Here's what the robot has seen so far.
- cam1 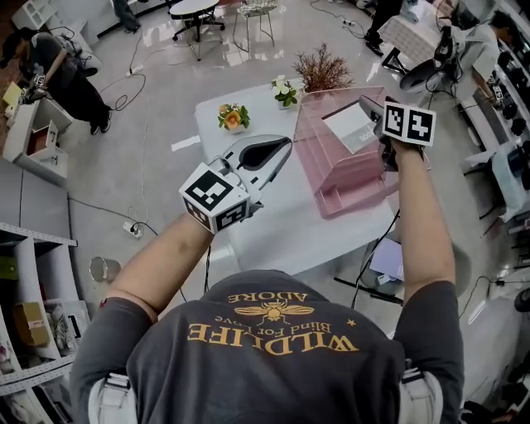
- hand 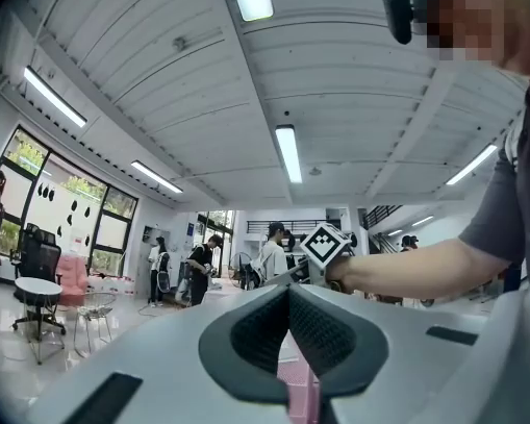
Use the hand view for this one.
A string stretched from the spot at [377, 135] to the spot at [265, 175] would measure 2.1 m.
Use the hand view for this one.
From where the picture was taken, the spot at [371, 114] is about 1.5 m away.
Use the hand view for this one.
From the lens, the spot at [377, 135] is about 1.7 m away.
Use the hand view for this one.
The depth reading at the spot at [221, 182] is 3.6 m.
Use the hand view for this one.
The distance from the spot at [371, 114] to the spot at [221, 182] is 3.1 m.
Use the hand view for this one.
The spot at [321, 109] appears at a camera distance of 1.6 m.
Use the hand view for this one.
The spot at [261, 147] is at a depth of 2.3 m.
